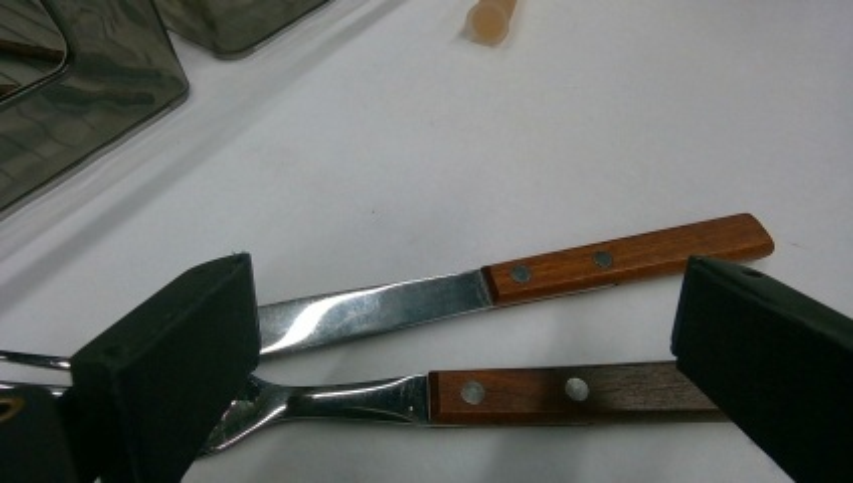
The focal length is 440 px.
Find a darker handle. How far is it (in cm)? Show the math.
Location: (646, 256)
Opposite edges: (624, 238), (633, 281)
Apparent span = sqrt((633 - 624)**2 + (281 - 238)**2) = 44 px
Real span ~ 1.4 cm
Distance = focal length * real span / apparent span = 440 * 1.4 / 44 = 14.0 cm
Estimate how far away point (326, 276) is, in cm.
13.6
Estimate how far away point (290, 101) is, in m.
0.182
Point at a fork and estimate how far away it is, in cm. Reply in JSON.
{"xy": [612, 393], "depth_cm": 11.0}
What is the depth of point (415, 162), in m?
0.166
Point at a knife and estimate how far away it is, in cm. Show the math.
Location: (314, 320)
Opposite edges: (510, 262), (518, 302)
Apparent span = sqrt((518 - 510)**2 + (302 - 262)**2) = 41 px
Real span ~ 1.2 cm
Distance = focal length * real span / apparent span = 440 * 1.2 / 41 = 12.9 cm
